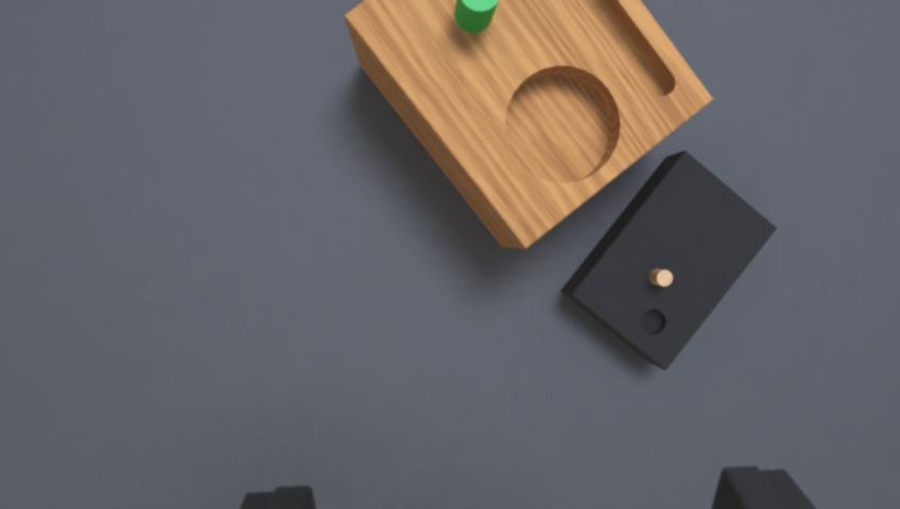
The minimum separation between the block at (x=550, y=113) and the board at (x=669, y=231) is 15 mm.
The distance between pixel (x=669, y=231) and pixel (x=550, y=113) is 78 mm.
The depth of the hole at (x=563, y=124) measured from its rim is 12 mm.
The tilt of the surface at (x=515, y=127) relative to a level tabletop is 0°.
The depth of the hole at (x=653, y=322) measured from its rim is 4 mm.
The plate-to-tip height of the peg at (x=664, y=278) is 8 mm.
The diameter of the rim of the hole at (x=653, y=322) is 11 mm.
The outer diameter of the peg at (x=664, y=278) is 7 mm.
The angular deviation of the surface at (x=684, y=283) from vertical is 90°.
